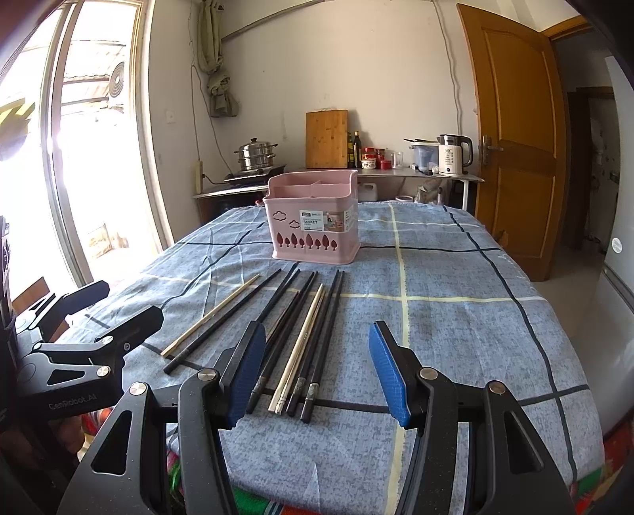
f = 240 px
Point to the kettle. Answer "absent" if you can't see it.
(453, 155)

